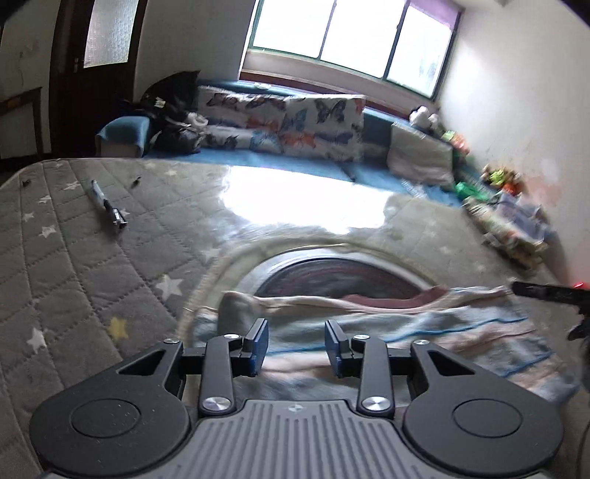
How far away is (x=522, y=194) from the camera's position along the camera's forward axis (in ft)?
4.387

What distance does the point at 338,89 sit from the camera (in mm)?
2093

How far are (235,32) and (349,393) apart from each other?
206.3 cm

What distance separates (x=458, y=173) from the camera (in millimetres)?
1988

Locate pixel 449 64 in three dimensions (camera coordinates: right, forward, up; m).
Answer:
(1.701, 2.098, 2.161)

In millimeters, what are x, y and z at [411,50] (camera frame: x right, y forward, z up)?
(1219, 2069, 2211)

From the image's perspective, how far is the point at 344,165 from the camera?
167.5cm

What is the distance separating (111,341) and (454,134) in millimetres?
2779

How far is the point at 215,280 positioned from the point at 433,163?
212.2 centimetres

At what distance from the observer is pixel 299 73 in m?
2.075

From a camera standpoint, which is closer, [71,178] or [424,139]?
[71,178]

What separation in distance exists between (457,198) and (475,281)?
67.98 inches

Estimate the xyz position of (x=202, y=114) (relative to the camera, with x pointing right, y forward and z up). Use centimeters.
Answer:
(-58.5, 146.6, 90.6)

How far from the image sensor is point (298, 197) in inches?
15.76

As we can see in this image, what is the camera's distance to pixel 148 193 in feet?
1.054

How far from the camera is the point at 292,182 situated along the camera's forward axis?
439mm

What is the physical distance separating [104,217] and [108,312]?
146mm

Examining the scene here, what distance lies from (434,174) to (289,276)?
6.495 ft

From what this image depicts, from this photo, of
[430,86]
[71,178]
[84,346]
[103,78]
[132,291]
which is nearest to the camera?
[84,346]

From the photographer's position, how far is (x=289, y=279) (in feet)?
0.866

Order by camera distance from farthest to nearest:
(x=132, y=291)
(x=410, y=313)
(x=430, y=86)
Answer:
(x=430, y=86) → (x=410, y=313) → (x=132, y=291)

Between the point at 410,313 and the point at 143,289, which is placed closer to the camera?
the point at 143,289

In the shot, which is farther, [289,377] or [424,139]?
[424,139]
